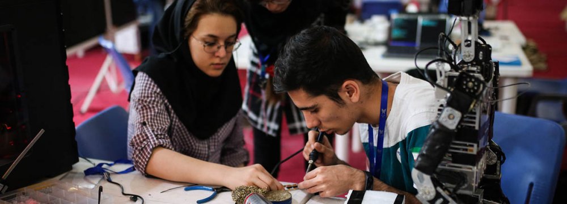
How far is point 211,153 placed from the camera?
6.81ft

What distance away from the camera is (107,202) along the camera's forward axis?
1549mm

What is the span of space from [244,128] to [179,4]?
7.95 ft

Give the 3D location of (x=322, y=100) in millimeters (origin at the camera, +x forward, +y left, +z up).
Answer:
(1454, -105, 4)

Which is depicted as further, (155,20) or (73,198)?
(155,20)

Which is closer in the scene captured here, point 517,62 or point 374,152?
point 374,152

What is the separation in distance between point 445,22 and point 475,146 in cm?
198

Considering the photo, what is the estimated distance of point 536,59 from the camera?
10.8 feet

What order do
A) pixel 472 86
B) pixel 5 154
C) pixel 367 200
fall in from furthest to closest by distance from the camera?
pixel 5 154, pixel 367 200, pixel 472 86

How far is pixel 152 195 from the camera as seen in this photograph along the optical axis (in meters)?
1.61

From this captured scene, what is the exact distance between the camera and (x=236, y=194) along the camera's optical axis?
1486 mm

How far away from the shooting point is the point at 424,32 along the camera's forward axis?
9.82 feet

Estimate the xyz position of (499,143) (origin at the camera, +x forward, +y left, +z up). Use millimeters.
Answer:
(1853, -729, -139)

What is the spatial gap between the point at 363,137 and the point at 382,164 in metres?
0.17

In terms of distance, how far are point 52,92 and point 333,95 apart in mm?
873

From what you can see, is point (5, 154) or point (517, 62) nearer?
point (5, 154)

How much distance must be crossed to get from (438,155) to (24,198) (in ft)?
3.71

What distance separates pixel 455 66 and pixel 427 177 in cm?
24

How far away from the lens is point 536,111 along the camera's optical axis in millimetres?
2984

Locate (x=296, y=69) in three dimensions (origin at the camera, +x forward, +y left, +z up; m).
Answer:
(1.41, -0.03, 0.08)

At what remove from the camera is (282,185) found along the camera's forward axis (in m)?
1.60

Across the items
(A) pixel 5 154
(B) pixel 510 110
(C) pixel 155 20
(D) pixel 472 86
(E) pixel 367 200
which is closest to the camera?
(D) pixel 472 86

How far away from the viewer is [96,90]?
4805 mm
